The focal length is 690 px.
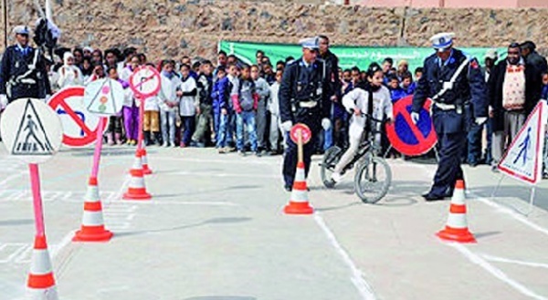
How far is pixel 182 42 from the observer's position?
18922 mm

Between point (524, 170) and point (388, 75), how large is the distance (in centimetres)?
566

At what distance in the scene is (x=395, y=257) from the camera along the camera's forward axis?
6688 mm

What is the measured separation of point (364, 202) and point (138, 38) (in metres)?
11.4

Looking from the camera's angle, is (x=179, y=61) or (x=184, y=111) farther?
(x=179, y=61)

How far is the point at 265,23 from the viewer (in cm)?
1909

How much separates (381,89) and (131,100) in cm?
643

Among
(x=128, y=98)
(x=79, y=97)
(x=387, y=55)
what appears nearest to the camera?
(x=79, y=97)

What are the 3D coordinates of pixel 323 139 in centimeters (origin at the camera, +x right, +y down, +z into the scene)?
(105, -23, 1461)

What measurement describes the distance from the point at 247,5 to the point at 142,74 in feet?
28.3

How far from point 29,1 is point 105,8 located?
6.58 ft

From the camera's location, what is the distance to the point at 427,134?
37.7ft

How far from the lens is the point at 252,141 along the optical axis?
14398 mm

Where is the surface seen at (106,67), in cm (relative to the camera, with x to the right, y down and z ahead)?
(-375, -186, 1547)

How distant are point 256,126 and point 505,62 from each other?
16.6 ft

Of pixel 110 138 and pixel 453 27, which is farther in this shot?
pixel 453 27

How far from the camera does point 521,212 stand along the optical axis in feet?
30.3

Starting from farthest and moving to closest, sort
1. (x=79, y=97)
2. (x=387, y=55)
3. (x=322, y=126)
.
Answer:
(x=387, y=55)
(x=322, y=126)
(x=79, y=97)

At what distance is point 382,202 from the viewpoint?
373 inches

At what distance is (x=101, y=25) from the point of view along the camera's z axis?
739 inches

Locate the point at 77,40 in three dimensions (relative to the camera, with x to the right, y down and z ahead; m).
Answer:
(-5.32, -2.96, 18.67)

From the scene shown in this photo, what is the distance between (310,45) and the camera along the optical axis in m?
9.84

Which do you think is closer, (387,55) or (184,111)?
(184,111)
